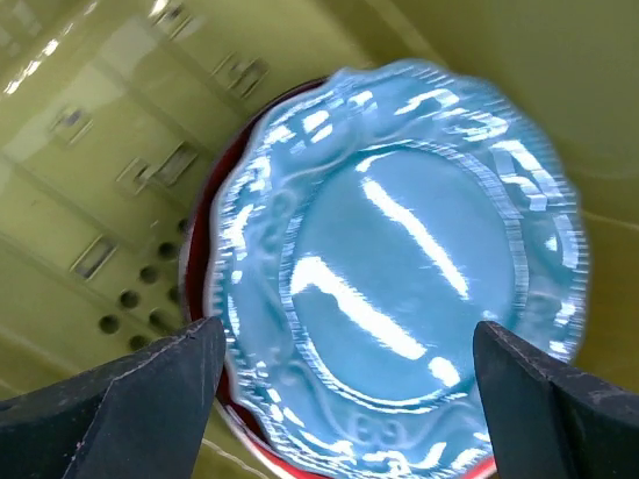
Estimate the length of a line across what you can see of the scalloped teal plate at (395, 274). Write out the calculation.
Real size ~ 19.8 cm
Edges: (263, 425), (520, 113)
Size in pixels = sqrt((520 - 263)**2 + (425 - 113)**2) = 404 px
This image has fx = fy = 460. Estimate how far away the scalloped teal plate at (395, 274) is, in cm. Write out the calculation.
Distance = focal length * real size / size in pixels = 460 * 19.8 / 404 = 22.5 cm
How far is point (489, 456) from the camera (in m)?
0.241
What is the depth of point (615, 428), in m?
0.065
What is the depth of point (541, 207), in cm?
24.7
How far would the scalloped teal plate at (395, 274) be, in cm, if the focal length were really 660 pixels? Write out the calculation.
Distance = focal length * real size / size in pixels = 660 * 19.8 / 404 = 32.3 cm
